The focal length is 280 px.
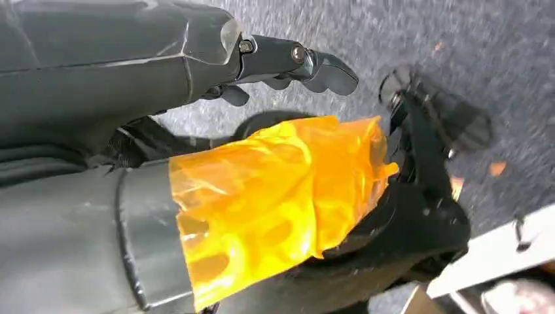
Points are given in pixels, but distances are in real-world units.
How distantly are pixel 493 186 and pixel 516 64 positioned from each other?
0.234 meters

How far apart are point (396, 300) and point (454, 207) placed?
664mm

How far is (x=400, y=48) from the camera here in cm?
59.0

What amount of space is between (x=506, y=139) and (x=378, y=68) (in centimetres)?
28.7

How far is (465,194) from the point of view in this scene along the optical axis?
1.967 ft

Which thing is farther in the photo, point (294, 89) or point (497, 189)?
point (294, 89)

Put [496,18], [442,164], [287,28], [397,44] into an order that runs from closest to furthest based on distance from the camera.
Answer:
[442,164] → [496,18] → [397,44] → [287,28]

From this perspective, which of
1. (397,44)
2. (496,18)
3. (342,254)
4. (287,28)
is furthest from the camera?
(287,28)

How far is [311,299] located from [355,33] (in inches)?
23.98

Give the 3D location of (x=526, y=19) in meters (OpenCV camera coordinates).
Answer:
(0.400, -0.227, 0.455)

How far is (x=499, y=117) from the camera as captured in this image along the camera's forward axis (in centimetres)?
51.6

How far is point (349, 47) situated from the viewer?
66.3 cm

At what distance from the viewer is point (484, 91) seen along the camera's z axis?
1.701 ft

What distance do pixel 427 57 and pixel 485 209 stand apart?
0.342 m

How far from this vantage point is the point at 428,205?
0.274 metres

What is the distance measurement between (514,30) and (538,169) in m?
0.250

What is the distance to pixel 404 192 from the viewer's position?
0.884ft

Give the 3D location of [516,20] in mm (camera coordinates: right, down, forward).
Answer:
(390, -230, 462)

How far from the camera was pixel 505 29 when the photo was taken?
1.556 feet

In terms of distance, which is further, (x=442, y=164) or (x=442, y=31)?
(x=442, y=31)

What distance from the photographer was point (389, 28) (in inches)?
23.38

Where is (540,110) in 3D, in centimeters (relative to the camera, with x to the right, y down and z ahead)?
(44.4, -8.2, 47.6)
